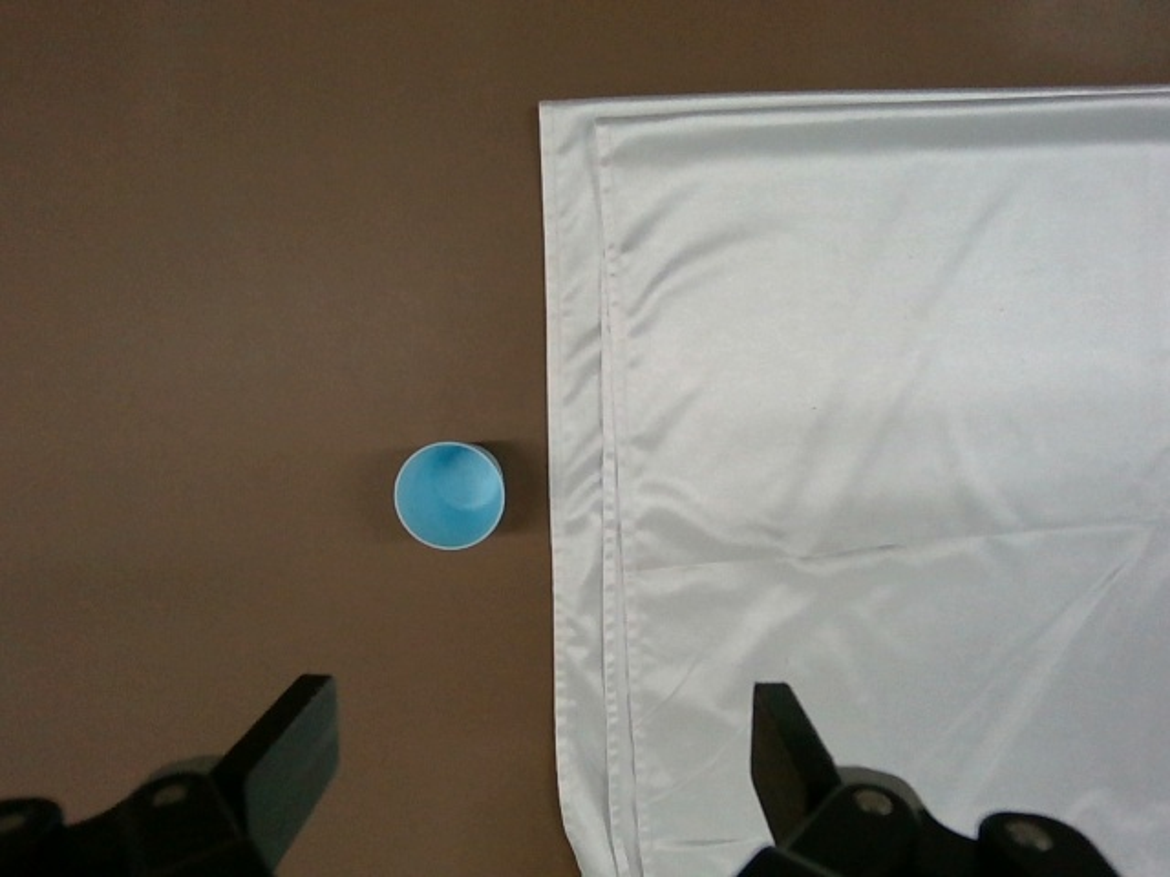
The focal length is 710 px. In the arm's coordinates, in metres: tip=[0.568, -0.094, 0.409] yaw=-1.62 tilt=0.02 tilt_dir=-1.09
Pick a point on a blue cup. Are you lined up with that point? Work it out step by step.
Blue cup: pixel (448, 488)
Going straight down, the gripper lands at: (571, 483)
Gap right in the image ≈ -0.098 m
Gap up in the image ≈ -0.003 m
Image right, in the arm's axes = (cos(yaw), sin(yaw)) = (cos(-1.62), sin(-1.62)) = (-0.049, -0.999)
Image up, in the arm's axes = (-sin(yaw), cos(yaw)) = (0.999, -0.049)
Move = gap right × image right + gap up × image up = -0.098 × (-0.049, -0.999) + (-0.003) × (0.999, -0.049) = (0.002, 0.098) m
Target = tip + move = (0.568, -0.094) + (0.002, 0.098) = (0.570, 0.004) m
Length of the move = √(0.002² + 0.098²) = 0.098 m
Lined up (within 0.02 m)? 0.098 ≥ 0.02, so no
